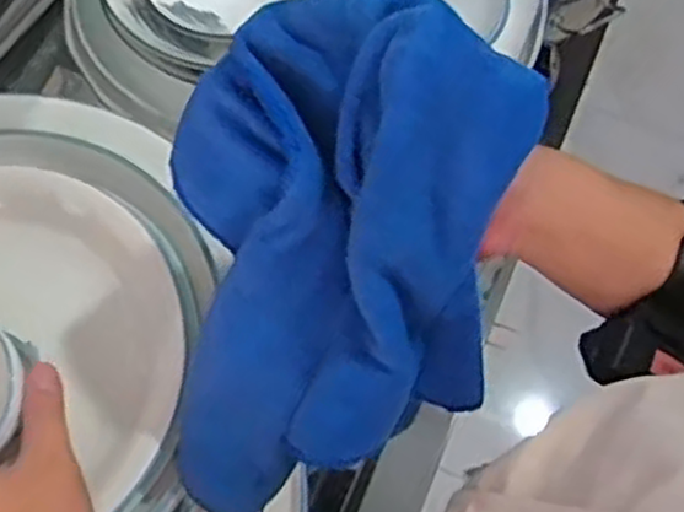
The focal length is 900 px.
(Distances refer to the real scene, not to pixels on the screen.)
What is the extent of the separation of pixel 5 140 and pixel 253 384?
25.3 cm

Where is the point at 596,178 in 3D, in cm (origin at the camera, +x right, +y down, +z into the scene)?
(12.6, -3.8, 44.5)

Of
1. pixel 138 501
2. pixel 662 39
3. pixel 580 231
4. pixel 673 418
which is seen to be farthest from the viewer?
pixel 662 39

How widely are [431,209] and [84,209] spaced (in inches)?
10.58

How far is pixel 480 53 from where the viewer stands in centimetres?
35.7

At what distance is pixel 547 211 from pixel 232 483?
0.728 feet

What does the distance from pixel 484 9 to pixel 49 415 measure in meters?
0.820

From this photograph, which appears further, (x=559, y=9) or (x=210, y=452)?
(x=559, y=9)

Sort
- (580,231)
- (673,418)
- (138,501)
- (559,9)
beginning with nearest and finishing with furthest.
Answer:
1. (673,418)
2. (580,231)
3. (138,501)
4. (559,9)

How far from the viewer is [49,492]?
0.439 m

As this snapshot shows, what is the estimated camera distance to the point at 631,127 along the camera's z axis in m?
1.846

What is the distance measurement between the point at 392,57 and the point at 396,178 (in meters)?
0.051

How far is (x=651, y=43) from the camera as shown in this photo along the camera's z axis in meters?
2.106

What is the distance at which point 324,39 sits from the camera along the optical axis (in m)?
0.391

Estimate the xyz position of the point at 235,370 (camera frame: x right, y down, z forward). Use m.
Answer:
(-0.054, 0.057, 0.451)

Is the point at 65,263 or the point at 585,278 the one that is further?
the point at 65,263

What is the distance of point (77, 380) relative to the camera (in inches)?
21.87

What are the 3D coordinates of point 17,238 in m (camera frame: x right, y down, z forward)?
(-0.205, -0.011, 0.566)

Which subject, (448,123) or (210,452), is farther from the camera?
(210,452)

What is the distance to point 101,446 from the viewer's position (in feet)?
1.747

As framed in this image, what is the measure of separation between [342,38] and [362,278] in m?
0.105

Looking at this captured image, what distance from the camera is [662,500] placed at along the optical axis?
1.003 ft

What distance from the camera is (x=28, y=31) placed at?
0.743 meters
